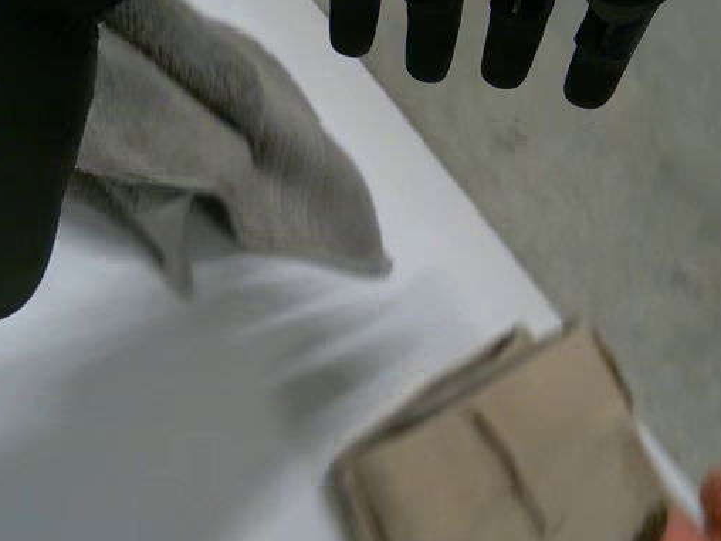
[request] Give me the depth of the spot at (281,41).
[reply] 51.1 cm
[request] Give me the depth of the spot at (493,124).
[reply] 57.5 cm
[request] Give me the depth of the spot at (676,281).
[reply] 51.4 cm
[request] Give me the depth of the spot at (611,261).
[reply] 53.9 cm
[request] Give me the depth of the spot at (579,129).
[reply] 53.4 cm
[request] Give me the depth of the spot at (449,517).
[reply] 19.2 cm
